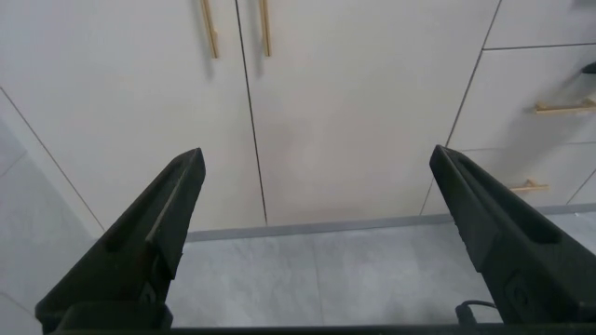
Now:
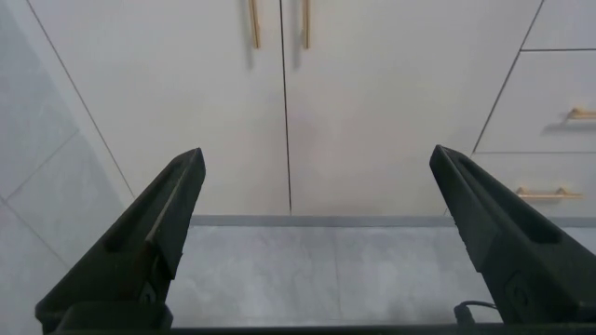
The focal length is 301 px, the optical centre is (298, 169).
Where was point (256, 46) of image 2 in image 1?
[215, 56]
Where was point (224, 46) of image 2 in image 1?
[180, 56]
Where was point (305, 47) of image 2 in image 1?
[267, 55]
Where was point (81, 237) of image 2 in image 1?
[37, 270]
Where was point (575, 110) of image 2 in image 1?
[537, 105]
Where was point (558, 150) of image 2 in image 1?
[524, 144]
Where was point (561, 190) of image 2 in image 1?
[528, 182]
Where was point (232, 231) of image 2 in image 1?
[207, 246]
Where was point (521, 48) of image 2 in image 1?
[483, 48]
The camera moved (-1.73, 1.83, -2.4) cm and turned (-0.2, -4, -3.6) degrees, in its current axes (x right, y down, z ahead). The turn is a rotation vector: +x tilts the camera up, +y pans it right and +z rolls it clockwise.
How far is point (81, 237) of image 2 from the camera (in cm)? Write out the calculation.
Same point in image 1: (37, 270)
Lens distortion: too large to triangulate
Depth ~ 66.1 cm
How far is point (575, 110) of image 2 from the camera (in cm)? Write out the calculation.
Same point in image 1: (537, 105)
Lens distortion: small
Without the rotation = (537, 105) rotated by (0.2, 4, 3.6) degrees = (577, 117)
Parallax in y = 117 - 110 = 7 px, too small to triangulate
Depth ~ 61.6 cm
